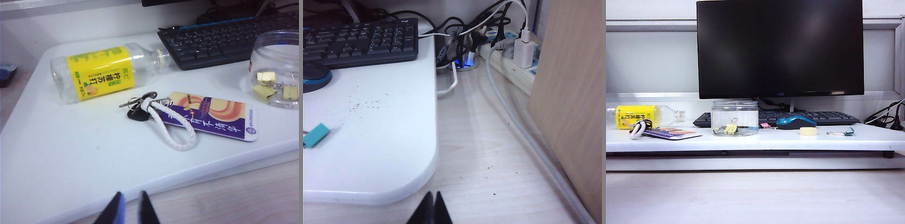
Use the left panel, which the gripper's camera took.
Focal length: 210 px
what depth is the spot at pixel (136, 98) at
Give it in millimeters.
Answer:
About 312 millimeters from the camera.
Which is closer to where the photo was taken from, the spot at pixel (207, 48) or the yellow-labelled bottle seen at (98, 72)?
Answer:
Looks like the yellow-labelled bottle seen at (98, 72).
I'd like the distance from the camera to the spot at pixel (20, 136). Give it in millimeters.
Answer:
264 millimeters, roughly.
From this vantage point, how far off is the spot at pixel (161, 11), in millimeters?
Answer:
Approximately 547 millimeters.
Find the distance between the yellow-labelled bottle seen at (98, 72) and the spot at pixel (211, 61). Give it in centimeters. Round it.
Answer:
19 centimeters or so.
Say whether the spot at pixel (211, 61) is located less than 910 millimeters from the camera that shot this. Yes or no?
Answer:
Yes
